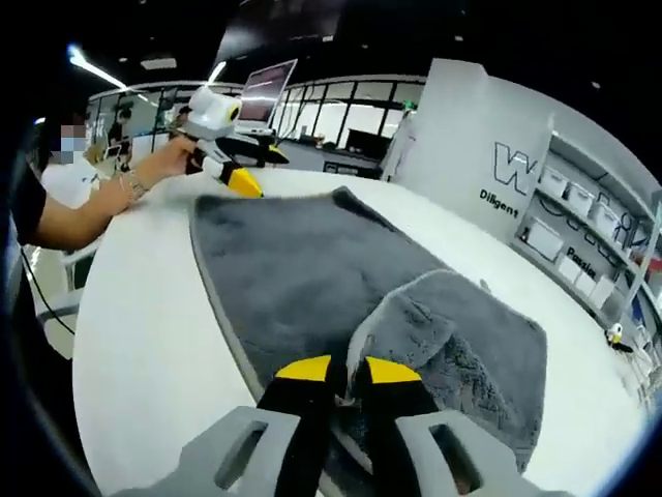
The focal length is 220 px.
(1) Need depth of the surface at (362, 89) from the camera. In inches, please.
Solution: Estimated at 137.1 inches.
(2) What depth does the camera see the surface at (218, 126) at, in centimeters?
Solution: Around 23.1 centimeters.
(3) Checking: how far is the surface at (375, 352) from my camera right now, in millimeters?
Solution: Estimated at 143 millimeters.
